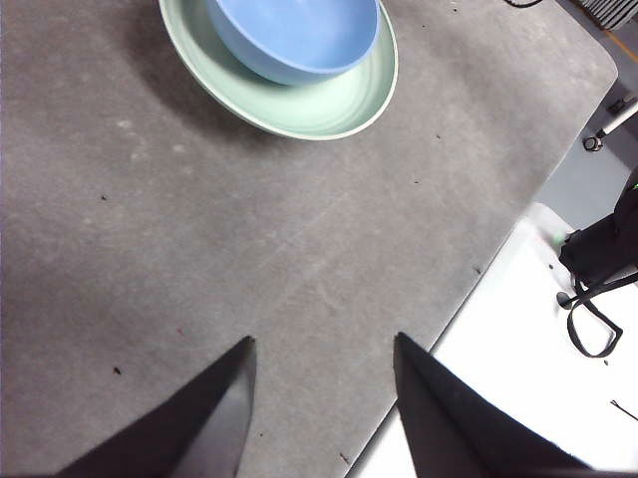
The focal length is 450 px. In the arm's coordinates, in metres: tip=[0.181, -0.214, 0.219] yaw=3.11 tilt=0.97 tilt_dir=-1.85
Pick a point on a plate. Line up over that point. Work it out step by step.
Plate: at (328, 99)
Spot straight below the gripper: (218, 451)
Offset right in the picture ≈ 0.058 m
Offset up in the picture ≈ 0.297 m
Picture right, in the arm's axes = (cos(yaw), sin(yaw)) = (cos(3.11), sin(3.11)) = (-1.000, 0.032)
Picture up, in the arm's axes = (-sin(yaw), cos(yaw)) = (-0.032, -1.000)
Move = offset right × picture right + offset up × picture up = 0.058 × (-1.000, 0.032) + 0.297 × (-0.032, -1.000) = (-0.068, -0.295) m
Target = tip + move = (0.181, -0.214) + (-0.068, -0.295) = (0.113, -0.509) m
Distance to move = √((-0.068)² + (-0.295)²) = 0.303 m
Already lined up (within 0.02 m)? 0.303 ≥ 0.02, so no
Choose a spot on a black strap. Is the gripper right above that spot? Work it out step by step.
Black strap: at (588, 320)
Spot straight below the gripper: (218, 451)
Offset right in the picture ≈ 0.359 m
Offset up in the picture ≈ 0.139 m
Picture right, in the arm's axes = (cos(yaw), sin(yaw)) = (cos(3.11), sin(3.11)) = (-1.000, 0.032)
Picture up, in the arm's axes = (-sin(yaw), cos(yaw)) = (-0.032, -1.000)
Move = offset right × picture right + offset up × picture up = 0.359 × (-1.000, 0.032) + 0.139 × (-0.032, -1.000) = (-0.363, -0.128) m
Target = tip + move = (0.181, -0.214) + (-0.363, -0.128) = (-0.182, -0.342) m
Distance to move = √((-0.363)² + (-0.128)²) = 0.385 m
Lined up (within 0.02 m)? 0.385 ≥ 0.02, so no
